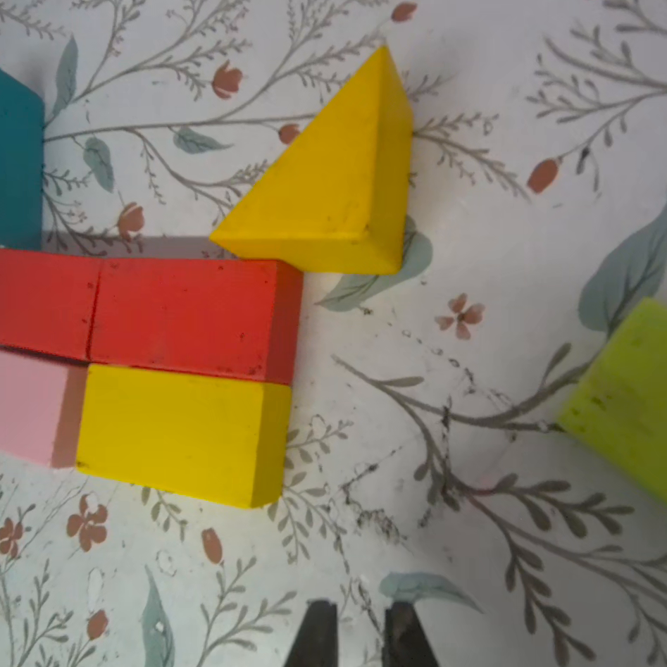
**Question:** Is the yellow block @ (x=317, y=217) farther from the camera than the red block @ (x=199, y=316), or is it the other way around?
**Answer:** red block

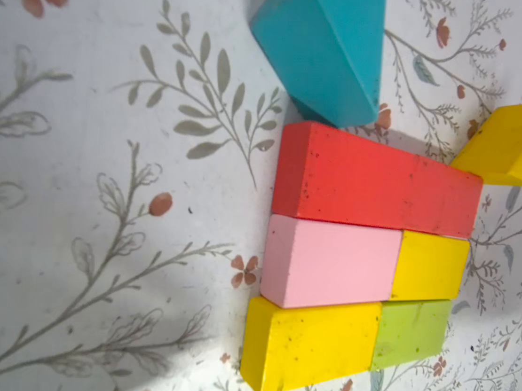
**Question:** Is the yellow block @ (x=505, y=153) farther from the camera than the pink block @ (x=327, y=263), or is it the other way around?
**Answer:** yellow block

